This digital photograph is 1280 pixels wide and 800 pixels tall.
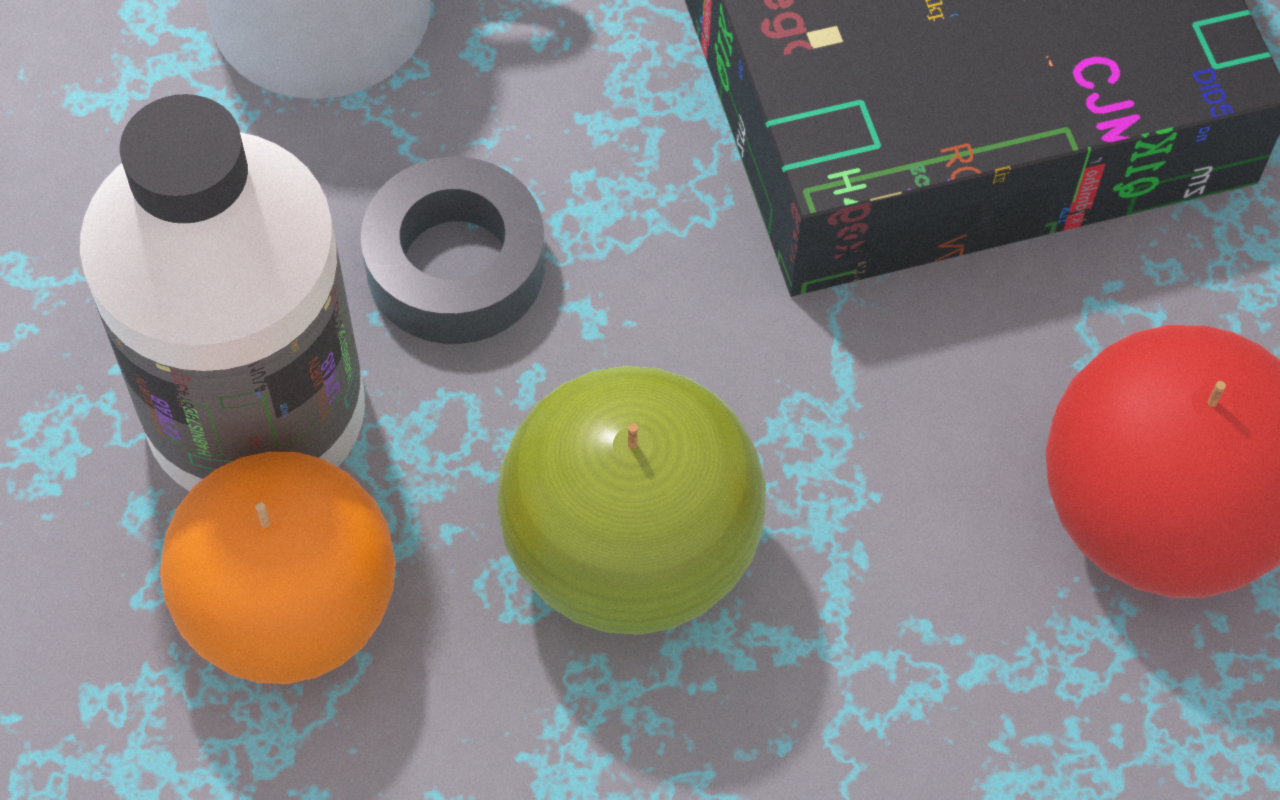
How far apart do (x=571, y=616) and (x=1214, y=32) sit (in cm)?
26.7

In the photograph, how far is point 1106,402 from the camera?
664 mm

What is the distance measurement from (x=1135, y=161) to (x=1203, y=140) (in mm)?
21

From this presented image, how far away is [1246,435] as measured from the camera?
65.1 centimetres

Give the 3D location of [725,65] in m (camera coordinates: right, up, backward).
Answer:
(0.027, 0.104, -0.760)

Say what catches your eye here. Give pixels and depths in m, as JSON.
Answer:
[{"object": "bottle", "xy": [222, 293], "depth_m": 0.622}]

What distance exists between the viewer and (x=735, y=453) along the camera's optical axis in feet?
2.164

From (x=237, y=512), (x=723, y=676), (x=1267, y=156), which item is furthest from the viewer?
(x=1267, y=156)

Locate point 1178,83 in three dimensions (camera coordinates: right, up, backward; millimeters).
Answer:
(161, 95, -731)

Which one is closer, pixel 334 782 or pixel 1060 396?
pixel 334 782

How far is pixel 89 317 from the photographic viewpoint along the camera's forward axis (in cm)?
74.3

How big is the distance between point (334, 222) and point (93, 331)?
0.266 ft

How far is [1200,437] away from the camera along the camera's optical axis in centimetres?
65.0

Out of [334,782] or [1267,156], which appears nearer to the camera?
[334,782]

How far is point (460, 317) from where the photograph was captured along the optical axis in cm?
72.6

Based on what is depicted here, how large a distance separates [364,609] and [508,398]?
0.100 m

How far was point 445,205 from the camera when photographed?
751 millimetres

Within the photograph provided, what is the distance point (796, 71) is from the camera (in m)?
0.731
